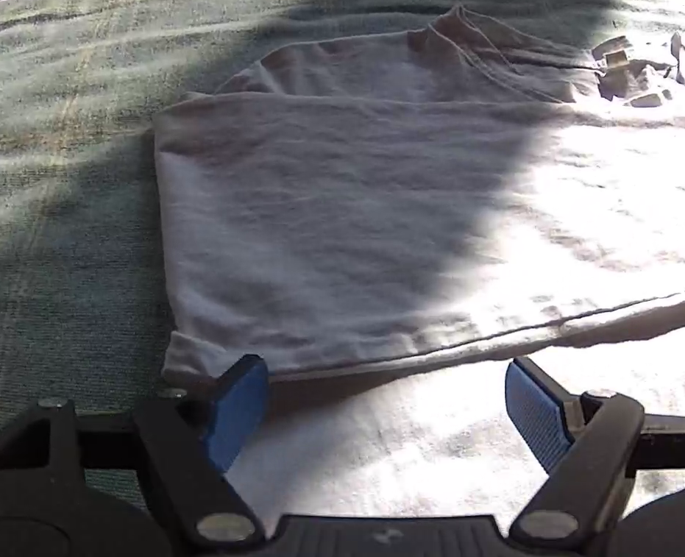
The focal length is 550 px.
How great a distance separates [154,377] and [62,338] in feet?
0.15

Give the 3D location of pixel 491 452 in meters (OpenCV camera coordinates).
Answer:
(0.050, 0.060, 0.177)

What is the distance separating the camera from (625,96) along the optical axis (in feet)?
0.93

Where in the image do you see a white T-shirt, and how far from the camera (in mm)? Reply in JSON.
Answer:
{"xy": [394, 197], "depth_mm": 230}

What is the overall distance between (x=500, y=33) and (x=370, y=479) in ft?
0.87

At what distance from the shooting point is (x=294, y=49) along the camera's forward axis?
278 mm

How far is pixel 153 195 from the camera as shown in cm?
24.1

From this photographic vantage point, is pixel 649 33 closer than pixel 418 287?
No

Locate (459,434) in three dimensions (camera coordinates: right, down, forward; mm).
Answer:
(39, 54, 180)

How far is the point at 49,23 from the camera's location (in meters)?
0.33

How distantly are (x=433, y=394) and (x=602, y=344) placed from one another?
0.07 m

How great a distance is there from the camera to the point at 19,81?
290 mm

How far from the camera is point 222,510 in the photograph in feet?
0.23

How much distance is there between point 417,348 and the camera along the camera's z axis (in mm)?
193

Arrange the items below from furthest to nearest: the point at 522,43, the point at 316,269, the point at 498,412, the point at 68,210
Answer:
the point at 522,43
the point at 68,210
the point at 316,269
the point at 498,412

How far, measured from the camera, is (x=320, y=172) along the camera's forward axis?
23.6 cm

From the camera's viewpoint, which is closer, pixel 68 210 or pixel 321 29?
pixel 68 210

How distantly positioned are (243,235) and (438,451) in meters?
0.11
